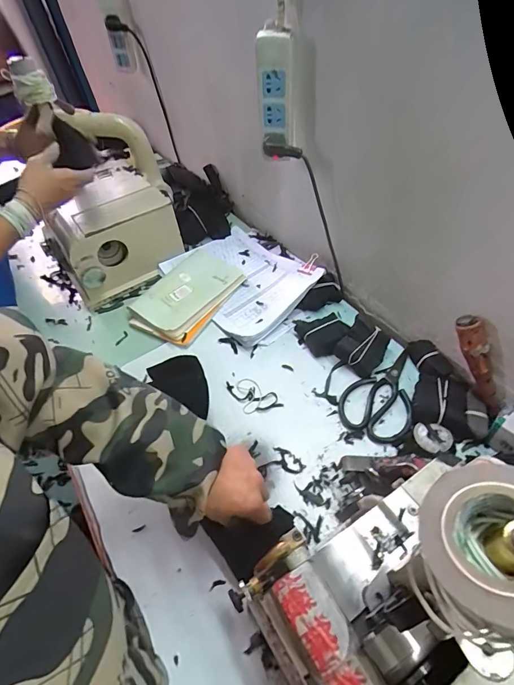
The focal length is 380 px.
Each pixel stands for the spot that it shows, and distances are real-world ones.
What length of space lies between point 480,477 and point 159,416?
0.937ft

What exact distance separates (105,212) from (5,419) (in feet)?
2.10

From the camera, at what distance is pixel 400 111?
0.61m

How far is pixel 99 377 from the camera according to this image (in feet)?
1.19

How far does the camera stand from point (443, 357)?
1.918 ft

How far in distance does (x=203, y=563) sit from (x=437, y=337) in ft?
1.51

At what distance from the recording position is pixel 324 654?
290 mm

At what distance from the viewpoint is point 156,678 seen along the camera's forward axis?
331 mm

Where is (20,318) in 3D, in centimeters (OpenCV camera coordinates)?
(-21.3, -2.2, 34.3)

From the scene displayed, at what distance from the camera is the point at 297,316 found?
2.330ft

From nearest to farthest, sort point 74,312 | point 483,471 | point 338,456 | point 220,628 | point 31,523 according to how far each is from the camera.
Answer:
point 483,471 → point 31,523 → point 220,628 → point 338,456 → point 74,312

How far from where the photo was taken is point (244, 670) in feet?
1.30

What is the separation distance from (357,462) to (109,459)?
1.069 feet

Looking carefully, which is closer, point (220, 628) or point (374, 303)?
point (220, 628)

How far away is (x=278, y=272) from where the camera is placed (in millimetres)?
781

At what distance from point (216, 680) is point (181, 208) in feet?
3.10

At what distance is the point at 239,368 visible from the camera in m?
0.65

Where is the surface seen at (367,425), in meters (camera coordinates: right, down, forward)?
(0.162, 0.122, 0.558)

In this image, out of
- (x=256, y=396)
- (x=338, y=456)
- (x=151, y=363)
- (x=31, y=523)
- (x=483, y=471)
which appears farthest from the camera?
(x=151, y=363)

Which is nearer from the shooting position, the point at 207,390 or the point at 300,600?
the point at 300,600

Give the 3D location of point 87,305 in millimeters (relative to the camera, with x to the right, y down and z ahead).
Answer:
(-346, -76, 775)

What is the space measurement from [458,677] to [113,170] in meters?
1.01

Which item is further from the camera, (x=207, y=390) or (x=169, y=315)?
(x=169, y=315)
